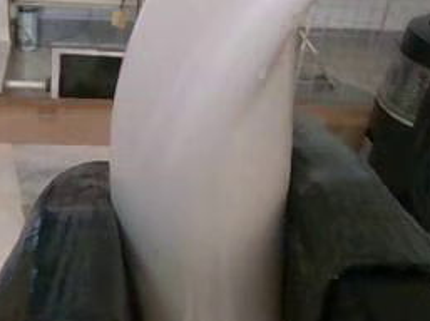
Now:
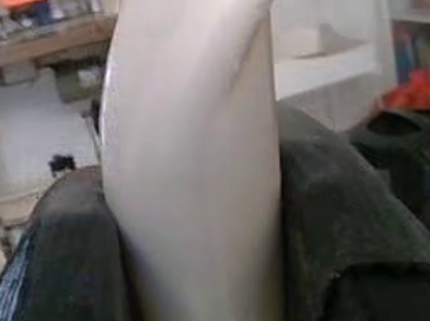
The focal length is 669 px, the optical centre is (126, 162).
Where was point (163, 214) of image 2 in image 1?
moved
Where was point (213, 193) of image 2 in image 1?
moved
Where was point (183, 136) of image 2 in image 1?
moved
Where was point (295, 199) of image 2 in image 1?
on the gripper
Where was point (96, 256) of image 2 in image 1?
on the gripper
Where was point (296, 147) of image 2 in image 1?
on the gripper
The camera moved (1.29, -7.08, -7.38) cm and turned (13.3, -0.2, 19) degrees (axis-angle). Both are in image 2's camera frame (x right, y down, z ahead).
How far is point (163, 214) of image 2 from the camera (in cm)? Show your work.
Match in image 1: it moved, so can't triangulate
Depth by eye ≈ 7.0 cm
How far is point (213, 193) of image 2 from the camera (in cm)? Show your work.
Match in image 1: it moved, so can't triangulate
Depth by eye ≈ 6.8 cm
